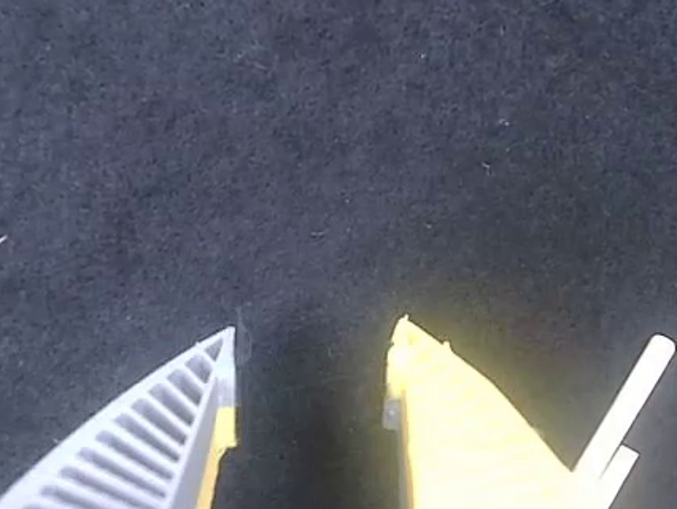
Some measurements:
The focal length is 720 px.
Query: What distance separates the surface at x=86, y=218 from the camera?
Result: 13.5 centimeters
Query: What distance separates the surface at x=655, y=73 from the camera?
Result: 16.2 centimeters
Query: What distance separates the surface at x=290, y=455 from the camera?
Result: 14.8 centimeters
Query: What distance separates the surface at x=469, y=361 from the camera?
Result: 15.7 centimeters
